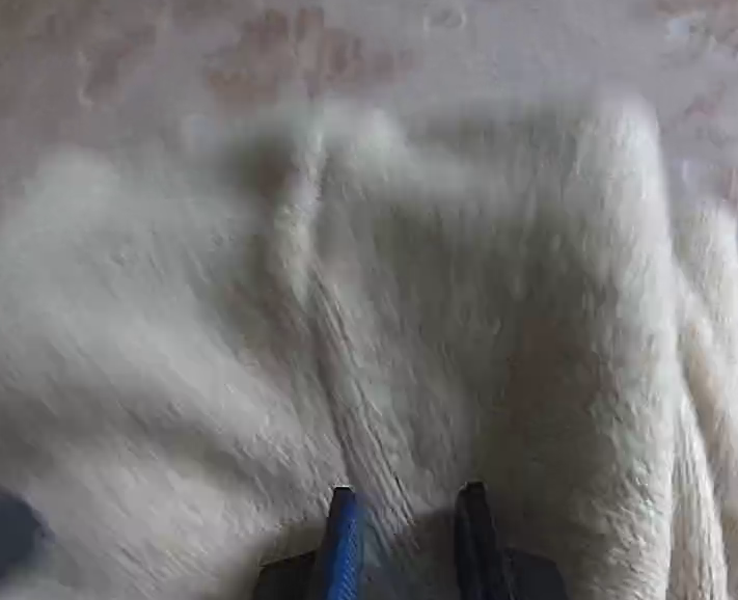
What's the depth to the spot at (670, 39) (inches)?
11.0 inches

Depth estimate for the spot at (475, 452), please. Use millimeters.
138 millimeters

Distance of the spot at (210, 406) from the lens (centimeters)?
15.7 centimeters

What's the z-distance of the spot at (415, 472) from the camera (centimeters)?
14.0 centimeters

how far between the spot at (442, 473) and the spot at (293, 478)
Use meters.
0.035 meters

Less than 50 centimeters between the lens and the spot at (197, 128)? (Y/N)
Y

